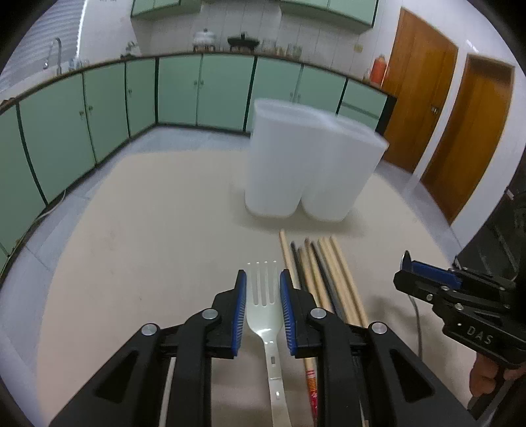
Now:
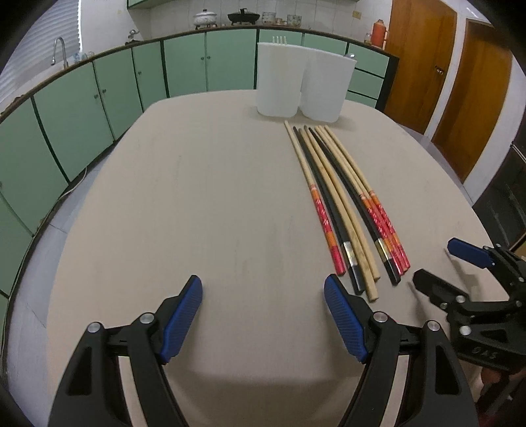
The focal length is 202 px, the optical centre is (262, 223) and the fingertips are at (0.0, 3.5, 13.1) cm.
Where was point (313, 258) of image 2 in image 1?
out of view
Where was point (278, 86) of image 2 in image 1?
[278, 177]
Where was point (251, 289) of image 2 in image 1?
out of view
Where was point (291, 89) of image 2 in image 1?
[295, 182]
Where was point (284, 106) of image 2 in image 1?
[282, 204]
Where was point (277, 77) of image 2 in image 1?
[279, 165]
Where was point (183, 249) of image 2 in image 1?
out of view
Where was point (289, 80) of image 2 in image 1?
[294, 170]
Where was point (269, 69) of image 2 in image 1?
[268, 152]
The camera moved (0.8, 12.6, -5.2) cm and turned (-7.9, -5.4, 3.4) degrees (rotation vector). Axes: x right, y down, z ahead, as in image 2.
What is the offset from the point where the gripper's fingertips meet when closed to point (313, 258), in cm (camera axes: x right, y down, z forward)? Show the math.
Match in image 1: out of view, so can't triangulate
Depth by eye ≈ 14.2 cm
Right of the camera = (x - centre x) · depth / focal length = (313 - 262) · 14.2 / 202 = 3.6 cm
Down from the camera = (y - centre y) · depth / focal length = (258 - 223) · 14.2 / 202 = 2.5 cm
From the fingertips = (right, down, depth) - fingertips = (3.6, 2.5, 14.2) - (0.0, 3.5, 13.1) = (3.6, -1.0, 1.1) cm
Is that point where the fingertips would close? maybe
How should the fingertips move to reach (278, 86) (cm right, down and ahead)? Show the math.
Match in image 1: (278, 177)
Lens distortion: too large to triangulate
Depth by eye ≈ 24.6 cm
Right of the camera ≈ 2.3 cm
Down from the camera ≈ -20.1 cm
From the fingertips = (right, down, depth) - fingertips = (2.3, -20.1, 24.6) - (0.0, 3.5, 13.1) = (2.3, -23.6, 11.5) cm
Is that point where the fingertips would close? no
